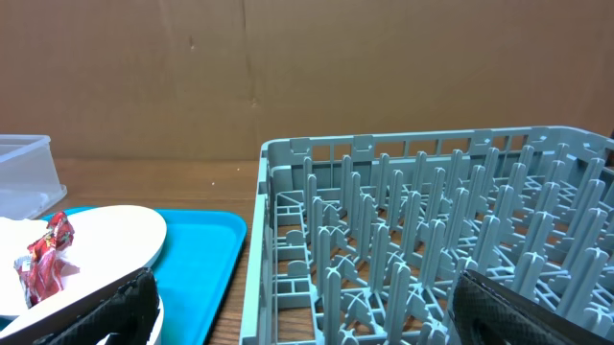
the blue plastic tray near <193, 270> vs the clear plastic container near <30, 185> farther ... The clear plastic container.
